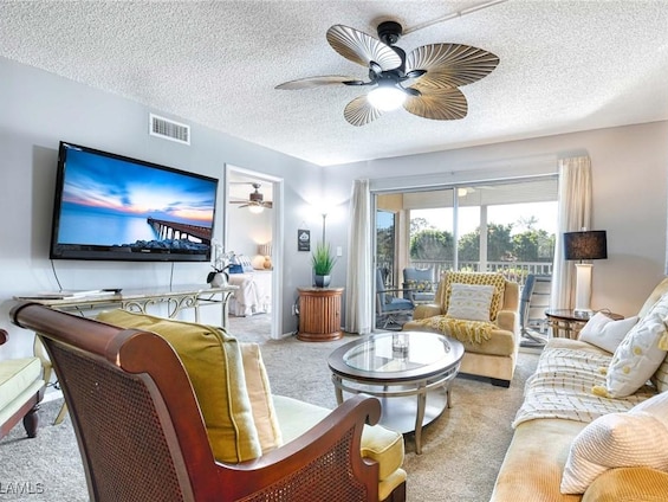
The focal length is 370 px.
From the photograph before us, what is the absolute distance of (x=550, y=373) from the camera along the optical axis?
79.0 inches

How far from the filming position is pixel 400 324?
17.7 feet

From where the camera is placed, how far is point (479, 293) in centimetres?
357

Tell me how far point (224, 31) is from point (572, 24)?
6.51 ft

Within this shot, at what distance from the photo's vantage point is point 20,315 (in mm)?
956

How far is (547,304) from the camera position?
4406 millimetres

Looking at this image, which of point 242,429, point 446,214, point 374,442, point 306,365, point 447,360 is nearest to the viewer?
point 242,429

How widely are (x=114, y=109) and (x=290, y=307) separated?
2.95 meters

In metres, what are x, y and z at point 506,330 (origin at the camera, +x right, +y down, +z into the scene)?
(1.47, 0.68, 3.09)

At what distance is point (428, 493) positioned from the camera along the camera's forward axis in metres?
1.70

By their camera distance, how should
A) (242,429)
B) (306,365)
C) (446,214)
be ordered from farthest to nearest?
1. (446,214)
2. (306,365)
3. (242,429)

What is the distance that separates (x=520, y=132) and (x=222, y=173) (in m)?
3.23

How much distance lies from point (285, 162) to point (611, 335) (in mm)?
3919

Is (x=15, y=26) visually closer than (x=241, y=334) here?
Yes

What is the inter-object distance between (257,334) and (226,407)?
13.9 feet

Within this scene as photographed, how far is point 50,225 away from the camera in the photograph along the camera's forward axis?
2.75 metres

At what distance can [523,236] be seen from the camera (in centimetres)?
437

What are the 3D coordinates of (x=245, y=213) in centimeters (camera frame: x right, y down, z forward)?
(-216, -91, 905)

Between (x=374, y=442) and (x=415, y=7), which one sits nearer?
(x=374, y=442)

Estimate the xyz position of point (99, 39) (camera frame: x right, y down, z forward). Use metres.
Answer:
(-1.43, -1.29, 2.28)

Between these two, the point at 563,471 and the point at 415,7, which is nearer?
the point at 563,471

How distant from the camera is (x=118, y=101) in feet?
10.3

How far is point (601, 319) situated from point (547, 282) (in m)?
1.71
